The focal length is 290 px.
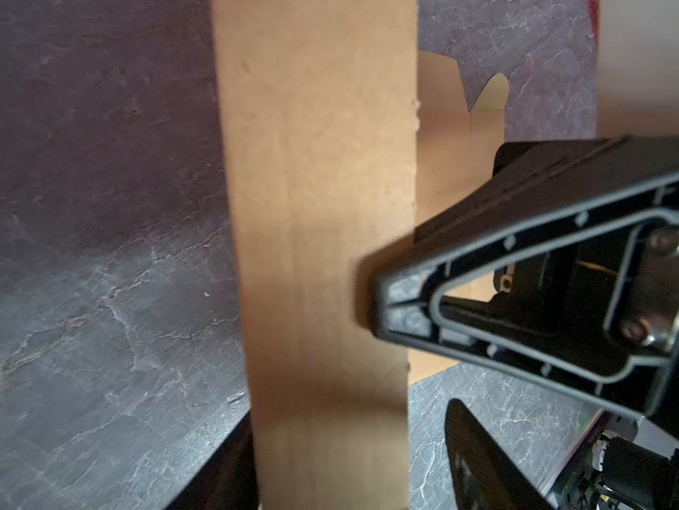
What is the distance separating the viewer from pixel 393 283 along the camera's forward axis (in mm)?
59

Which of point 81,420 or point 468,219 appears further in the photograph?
point 81,420

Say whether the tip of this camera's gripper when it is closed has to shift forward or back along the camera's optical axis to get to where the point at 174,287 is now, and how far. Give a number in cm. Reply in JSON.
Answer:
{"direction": "forward", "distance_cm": 9.8}

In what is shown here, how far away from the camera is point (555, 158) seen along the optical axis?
0.078 metres

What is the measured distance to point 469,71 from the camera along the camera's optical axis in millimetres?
301

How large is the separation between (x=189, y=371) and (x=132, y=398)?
0.032m

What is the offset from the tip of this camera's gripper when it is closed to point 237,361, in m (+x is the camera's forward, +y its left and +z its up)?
(0.111, 0.076, -0.019)

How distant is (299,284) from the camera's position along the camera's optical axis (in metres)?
0.061

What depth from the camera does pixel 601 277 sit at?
0.229 ft

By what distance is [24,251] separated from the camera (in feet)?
0.544

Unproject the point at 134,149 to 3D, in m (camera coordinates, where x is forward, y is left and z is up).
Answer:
(0.185, 0.126, 0.061)

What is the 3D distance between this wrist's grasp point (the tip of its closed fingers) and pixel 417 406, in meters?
0.201

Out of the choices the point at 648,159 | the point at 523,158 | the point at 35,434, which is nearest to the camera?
the point at 648,159

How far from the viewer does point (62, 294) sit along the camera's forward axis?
17.1cm

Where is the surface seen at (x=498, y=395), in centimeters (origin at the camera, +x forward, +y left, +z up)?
(30.8, -17.7, -14.6)

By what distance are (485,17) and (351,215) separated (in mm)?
388

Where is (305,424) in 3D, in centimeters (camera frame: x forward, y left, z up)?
(6.7, 0.8, -3.7)

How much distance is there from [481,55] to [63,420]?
45.1 centimetres

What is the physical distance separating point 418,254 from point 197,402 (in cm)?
19.6

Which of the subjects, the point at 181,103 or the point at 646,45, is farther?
the point at 181,103

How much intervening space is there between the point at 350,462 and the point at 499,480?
0.034m

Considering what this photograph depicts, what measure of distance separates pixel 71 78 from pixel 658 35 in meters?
0.264

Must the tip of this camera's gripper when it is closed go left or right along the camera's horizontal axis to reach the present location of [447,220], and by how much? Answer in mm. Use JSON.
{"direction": "right", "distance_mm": 21}

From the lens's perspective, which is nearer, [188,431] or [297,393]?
[297,393]

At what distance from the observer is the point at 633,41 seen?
76 millimetres

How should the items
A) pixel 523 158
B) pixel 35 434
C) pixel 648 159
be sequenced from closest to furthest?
pixel 648 159 → pixel 523 158 → pixel 35 434

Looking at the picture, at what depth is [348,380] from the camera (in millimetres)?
67
